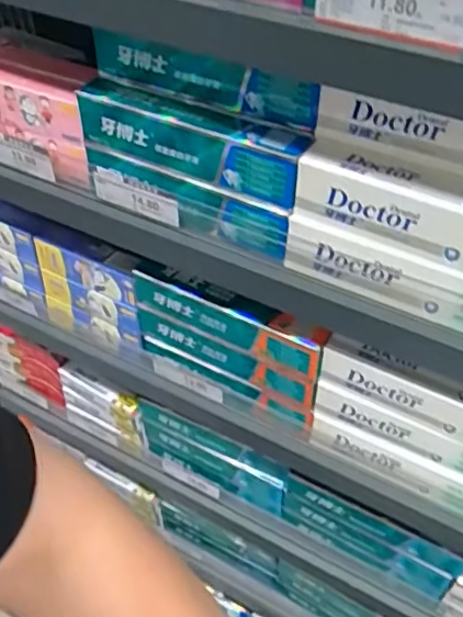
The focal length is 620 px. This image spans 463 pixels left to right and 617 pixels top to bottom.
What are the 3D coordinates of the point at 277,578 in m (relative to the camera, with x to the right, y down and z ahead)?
(0.074, 0.434, 1.017)

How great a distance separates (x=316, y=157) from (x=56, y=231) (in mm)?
400

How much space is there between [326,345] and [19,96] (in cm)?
39.5

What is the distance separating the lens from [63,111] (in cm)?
59.9

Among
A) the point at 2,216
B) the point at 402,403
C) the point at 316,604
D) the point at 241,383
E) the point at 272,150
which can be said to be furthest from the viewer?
the point at 316,604

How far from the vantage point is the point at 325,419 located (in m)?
0.683

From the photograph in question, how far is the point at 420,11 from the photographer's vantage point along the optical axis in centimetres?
37.8

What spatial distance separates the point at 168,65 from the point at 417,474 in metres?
0.481

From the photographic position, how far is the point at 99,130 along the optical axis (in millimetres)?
580

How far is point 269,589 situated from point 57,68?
0.865 metres

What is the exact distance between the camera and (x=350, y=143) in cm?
51.1

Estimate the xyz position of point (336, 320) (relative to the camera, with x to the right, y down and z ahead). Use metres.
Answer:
(0.099, 0.011, 0.584)

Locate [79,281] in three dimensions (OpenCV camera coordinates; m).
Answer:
(-0.186, -0.033, 0.759)

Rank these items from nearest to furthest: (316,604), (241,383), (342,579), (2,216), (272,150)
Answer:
(272,150), (241,383), (2,216), (342,579), (316,604)

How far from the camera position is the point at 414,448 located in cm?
64.2

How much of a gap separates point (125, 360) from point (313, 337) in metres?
0.295

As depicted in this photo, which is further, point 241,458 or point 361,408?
point 241,458

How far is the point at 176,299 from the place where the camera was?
67.6 centimetres

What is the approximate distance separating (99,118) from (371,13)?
10.88 inches

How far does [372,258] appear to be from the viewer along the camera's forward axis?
0.514 metres

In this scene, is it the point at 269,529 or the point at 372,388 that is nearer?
the point at 372,388

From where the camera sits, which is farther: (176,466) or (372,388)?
(176,466)

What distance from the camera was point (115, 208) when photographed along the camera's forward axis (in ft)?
2.038
